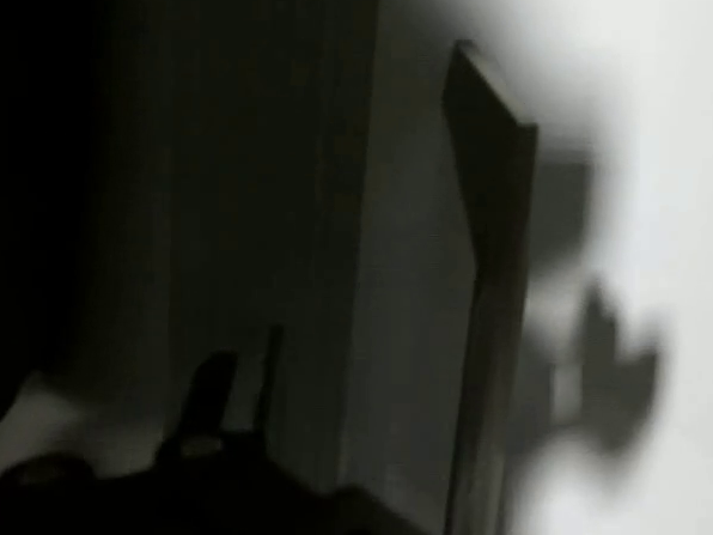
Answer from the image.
From the lens, the point at (236,260) is about 16.5cm away.
From the lens, the point at (90,233) is about 20.3cm away.
From the lens, the point at (186,332) is about 16.5cm away.
From the lens, the point at (211,188) is about 15.9cm away.
From the lens, the point at (257,390) is about 13.4cm away.
From the lens, the point at (330,198) is about 17.1cm away.
The camera sees the point at (257,65) at a depth of 15.6cm.
